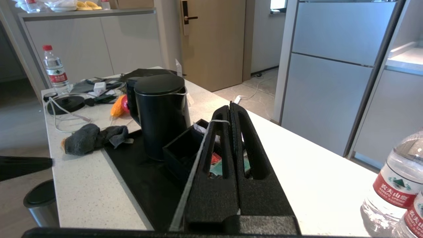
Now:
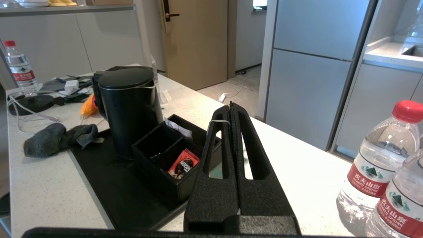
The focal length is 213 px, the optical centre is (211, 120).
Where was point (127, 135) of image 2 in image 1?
[158, 137]
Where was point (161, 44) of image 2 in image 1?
[179, 46]
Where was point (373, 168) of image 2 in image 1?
[401, 180]
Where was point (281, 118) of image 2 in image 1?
[297, 122]
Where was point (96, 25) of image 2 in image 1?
[118, 28]
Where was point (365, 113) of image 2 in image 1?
[386, 120]
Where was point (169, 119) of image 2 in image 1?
[197, 123]
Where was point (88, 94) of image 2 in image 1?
[115, 96]
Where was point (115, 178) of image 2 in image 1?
[147, 177]
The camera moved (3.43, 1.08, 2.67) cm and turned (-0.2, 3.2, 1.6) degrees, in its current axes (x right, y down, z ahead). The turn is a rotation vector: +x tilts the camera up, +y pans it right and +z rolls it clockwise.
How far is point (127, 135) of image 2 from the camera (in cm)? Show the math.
In image 1: (158, 137)
Lens distortion: small
With the camera's turn undone = (158, 137) rotated by (0.2, -3.2, -1.6) degrees = (146, 138)
Shift in x = 146 - 127 = 19 px
Pixels from centre = 146 - 211 = -65 px
Depth = (focal length · move right - pixels from centre · move ahead) / shift = (213 · 3.43 - (-65) · 2.67) / 19 = (730.59 - (-173.55)) / 19 = 904.14 / 19 = 47.6 cm
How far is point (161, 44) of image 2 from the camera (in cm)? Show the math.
In image 1: (179, 46)
Lens distortion: small
With the camera's turn undone = (179, 46) rotated by (0.2, -3.2, -1.6) degrees = (165, 45)
Shift in x = 165 - 161 = 4 px, too small to triangulate
Depth ≈ 247.4 cm
